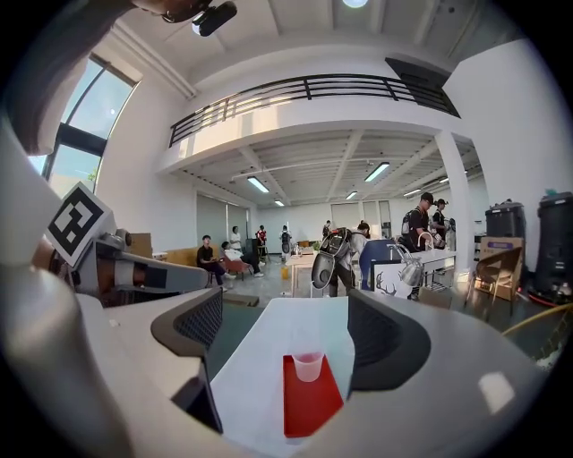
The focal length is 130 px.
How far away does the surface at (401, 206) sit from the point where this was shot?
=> 3.766 m
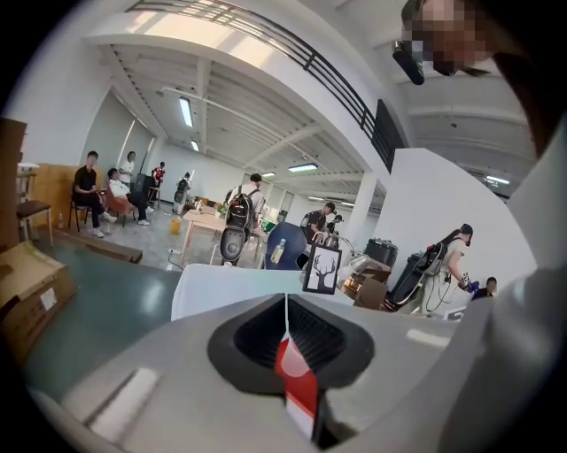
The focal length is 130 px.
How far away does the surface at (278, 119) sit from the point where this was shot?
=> 2.087 m
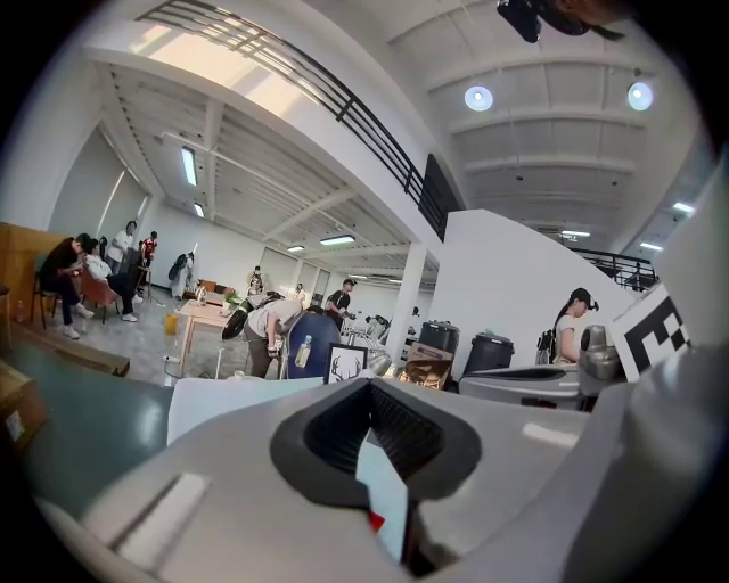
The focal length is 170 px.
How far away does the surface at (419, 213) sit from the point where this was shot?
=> 2.587 m
